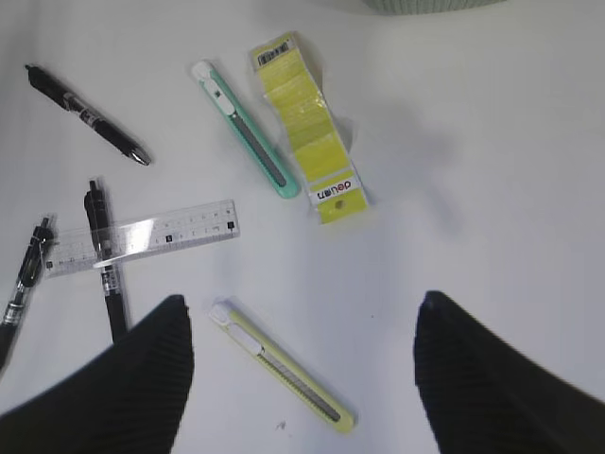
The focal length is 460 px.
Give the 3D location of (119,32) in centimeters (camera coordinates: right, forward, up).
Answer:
(-15.4, 39.1, 14.8)

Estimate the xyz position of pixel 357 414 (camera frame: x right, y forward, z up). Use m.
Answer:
(0.037, 0.325, -0.143)

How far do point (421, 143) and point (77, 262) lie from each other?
11.28 inches

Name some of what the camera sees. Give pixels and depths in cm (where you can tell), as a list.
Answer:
- black pen (104, 265): 37.0 cm
- clear ruler (142, 236)
- teal knife (244, 128): 35.0 cm
- yellow knife (284, 367): 33.1 cm
- waste paper (307, 132): 33.7 cm

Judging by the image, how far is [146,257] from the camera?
1.213 feet

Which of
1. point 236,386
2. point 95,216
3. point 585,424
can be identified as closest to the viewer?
point 585,424

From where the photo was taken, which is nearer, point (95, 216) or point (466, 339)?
point (466, 339)

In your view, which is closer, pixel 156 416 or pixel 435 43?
pixel 156 416

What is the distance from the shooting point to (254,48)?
363 mm

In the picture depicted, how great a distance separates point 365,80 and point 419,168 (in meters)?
0.076

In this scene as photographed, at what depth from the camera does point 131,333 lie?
9.6cm

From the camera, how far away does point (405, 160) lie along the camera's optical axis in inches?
13.02

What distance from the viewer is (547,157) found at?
0.310 m

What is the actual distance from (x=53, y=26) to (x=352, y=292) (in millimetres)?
342

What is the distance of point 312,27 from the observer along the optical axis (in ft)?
1.159

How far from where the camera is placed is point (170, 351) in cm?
10.2

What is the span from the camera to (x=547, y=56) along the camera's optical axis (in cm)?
31.5

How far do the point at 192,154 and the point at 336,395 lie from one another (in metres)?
0.211
